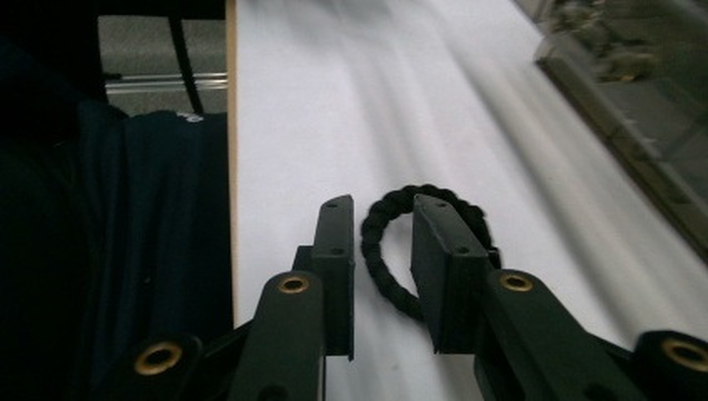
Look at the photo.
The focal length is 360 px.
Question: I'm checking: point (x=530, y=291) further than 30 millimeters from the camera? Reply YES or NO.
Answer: YES

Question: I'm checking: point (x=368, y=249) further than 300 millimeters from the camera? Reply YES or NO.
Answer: NO

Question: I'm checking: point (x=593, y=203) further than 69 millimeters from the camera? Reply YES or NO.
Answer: YES

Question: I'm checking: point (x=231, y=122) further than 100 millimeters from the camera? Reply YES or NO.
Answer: YES

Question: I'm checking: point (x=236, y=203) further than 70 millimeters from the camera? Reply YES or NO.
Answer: YES

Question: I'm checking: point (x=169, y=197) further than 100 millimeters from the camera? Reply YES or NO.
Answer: YES

